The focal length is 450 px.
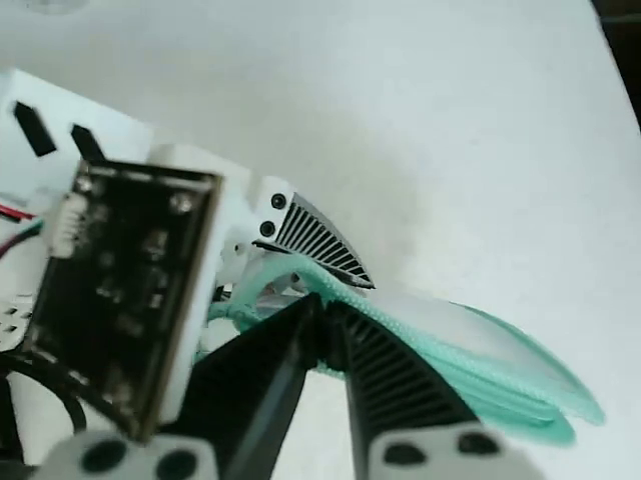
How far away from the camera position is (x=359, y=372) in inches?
4.06

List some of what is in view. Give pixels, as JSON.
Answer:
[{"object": "pouch", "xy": [481, 365]}]

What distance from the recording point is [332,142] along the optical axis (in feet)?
1.06

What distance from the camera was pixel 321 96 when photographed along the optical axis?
1.059ft

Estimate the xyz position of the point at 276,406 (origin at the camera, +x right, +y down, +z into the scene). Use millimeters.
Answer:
(-12, 37, 101)

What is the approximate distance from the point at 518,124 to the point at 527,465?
12.97 inches

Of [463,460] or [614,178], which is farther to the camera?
[614,178]

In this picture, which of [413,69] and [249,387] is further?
[413,69]

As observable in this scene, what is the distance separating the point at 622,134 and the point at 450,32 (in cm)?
16.9

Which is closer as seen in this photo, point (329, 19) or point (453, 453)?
point (453, 453)

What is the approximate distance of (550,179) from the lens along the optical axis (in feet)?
1.18

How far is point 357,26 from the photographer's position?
33.2cm

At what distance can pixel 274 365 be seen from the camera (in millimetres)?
103

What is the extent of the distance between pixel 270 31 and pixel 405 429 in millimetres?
301

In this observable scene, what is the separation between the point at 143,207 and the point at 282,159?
240mm

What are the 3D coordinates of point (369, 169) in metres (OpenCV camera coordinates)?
(0.027, -0.051, 0.327)

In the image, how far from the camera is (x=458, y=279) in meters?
0.34

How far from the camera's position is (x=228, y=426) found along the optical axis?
0.09 metres
